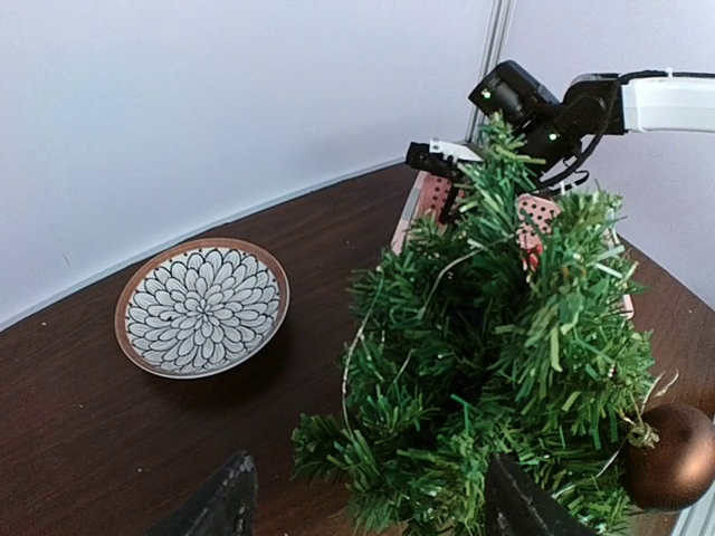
**Which of the two, the spot at pixel (344, 173) or the ball at (671, 456), is further from the camera?**
the spot at pixel (344, 173)

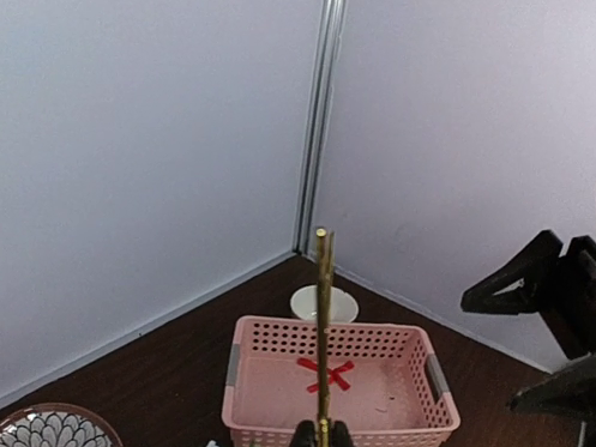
**Which of the two, the spot at pixel (18, 156) or the spot at pixel (555, 24), is further from the camera?**
the spot at pixel (555, 24)

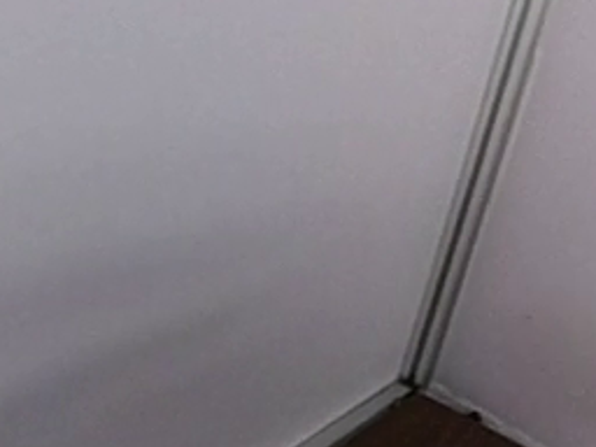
**Which of the two, the spot at pixel (226, 15) or the spot at pixel (15, 143), is further from the camera?**
the spot at pixel (226, 15)

